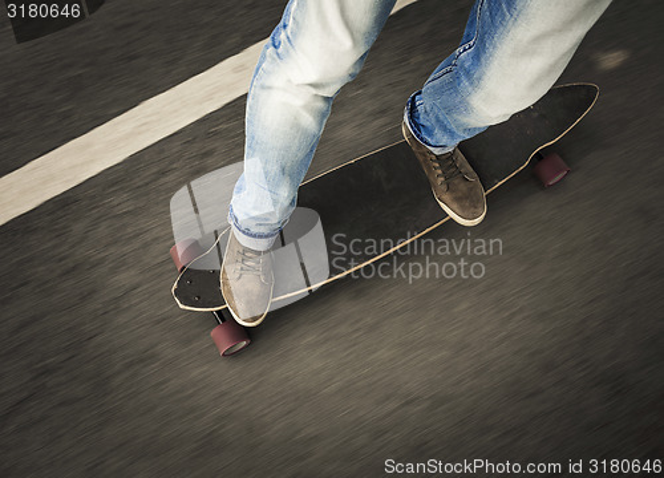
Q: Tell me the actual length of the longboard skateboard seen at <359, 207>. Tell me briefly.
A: Roughly 0.97 m at its longest.
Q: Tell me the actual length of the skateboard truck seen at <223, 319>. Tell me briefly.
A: Roughly 0.25 m at its longest.
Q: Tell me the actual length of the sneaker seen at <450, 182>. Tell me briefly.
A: Roughly 0.26 m at its longest.
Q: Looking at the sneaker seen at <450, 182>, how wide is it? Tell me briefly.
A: It's about 0.09 m across.
